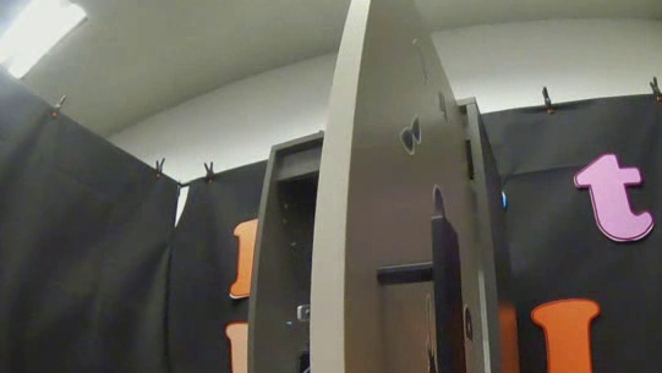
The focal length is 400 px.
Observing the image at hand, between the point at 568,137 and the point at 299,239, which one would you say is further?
the point at 568,137

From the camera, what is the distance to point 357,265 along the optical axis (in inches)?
5.98

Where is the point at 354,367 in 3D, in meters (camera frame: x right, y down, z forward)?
(0.005, 0.072, 0.126)

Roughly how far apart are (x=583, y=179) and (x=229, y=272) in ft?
3.989

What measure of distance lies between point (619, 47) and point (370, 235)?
231.2 centimetres

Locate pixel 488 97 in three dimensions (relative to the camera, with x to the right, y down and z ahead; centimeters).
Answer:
(77.7, -54.4, 185.8)

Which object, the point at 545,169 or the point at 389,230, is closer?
the point at 389,230

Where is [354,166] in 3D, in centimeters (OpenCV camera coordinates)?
(1.0, -1.0, 17.1)

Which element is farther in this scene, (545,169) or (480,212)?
(545,169)

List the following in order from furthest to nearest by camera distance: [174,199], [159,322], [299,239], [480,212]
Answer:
1. [174,199]
2. [159,322]
3. [299,239]
4. [480,212]

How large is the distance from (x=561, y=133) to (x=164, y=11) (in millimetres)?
2429

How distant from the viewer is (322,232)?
0.155 meters

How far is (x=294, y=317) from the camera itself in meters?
0.657

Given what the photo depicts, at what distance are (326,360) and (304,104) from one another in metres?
2.305

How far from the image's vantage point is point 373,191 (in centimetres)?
18.6

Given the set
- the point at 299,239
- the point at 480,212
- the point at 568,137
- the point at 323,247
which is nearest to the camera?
the point at 323,247

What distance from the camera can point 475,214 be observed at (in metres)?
0.495

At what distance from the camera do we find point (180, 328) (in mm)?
1317

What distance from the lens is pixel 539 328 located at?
773 millimetres

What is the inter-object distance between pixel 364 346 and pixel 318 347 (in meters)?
0.019

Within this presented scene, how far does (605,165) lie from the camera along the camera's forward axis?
0.871m

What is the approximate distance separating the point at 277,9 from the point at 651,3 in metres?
2.253

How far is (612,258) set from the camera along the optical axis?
75.3cm
